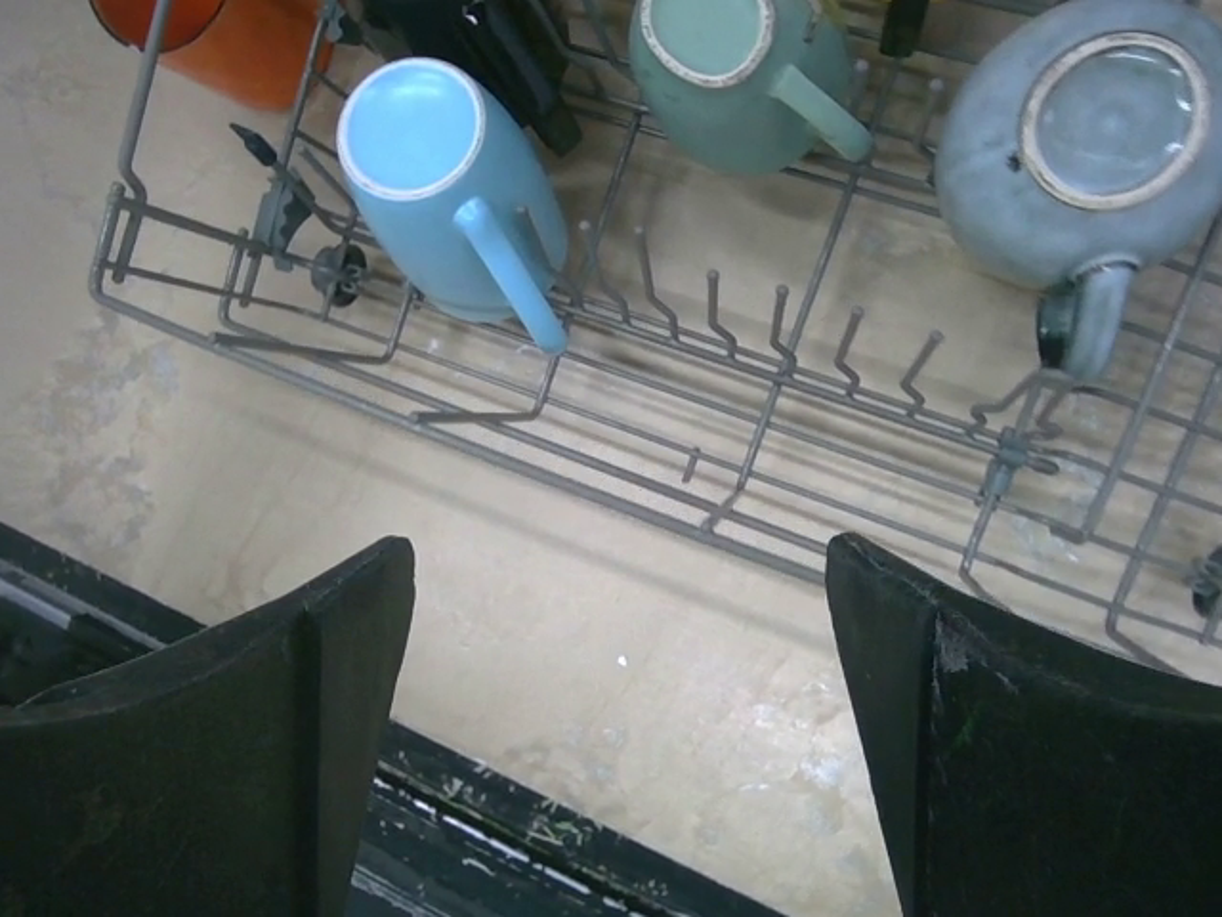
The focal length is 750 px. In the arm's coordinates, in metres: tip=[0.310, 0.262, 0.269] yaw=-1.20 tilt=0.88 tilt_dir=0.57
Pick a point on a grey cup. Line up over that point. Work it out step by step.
Grey cup: pixel (1089, 144)
Going straight down, the gripper lands at: (734, 481)
Error right in the picture ≈ 0.127 m
Error up in the picture ≈ 0.117 m
Picture right, in the arm's axes = (cos(yaw), sin(yaw)) = (cos(-1.20), sin(-1.20)) = (0.362, -0.932)
Picture up, in the arm's axes = (-sin(yaw), cos(yaw)) = (0.932, 0.362)
Move = error right · picture right + error up · picture up = 0.127 · (0.362, -0.932) + 0.117 · (0.932, 0.362) = (0.155, -0.076) m
Target = tip + move = (0.310, 0.262) + (0.155, -0.076) = (0.465, 0.186) m
Length of the move = √(0.155² + (-0.076)²) = 0.173 m
Lined up already (within 0.02 m)? 0.173 ≥ 0.02, so no
